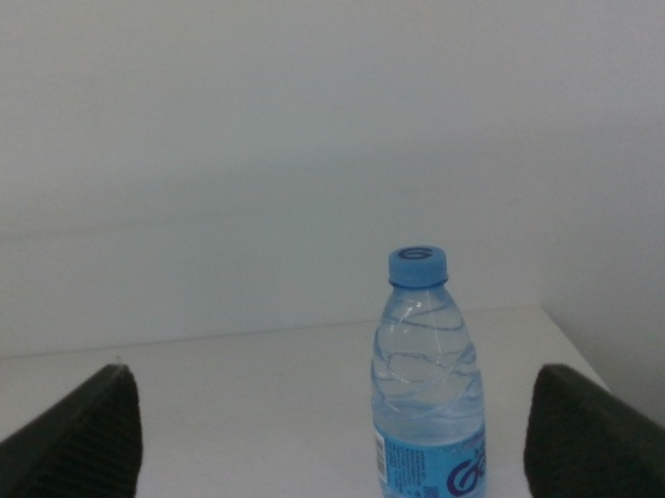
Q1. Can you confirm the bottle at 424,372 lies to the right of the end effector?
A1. yes

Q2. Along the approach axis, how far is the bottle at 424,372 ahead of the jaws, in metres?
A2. 0.206 m

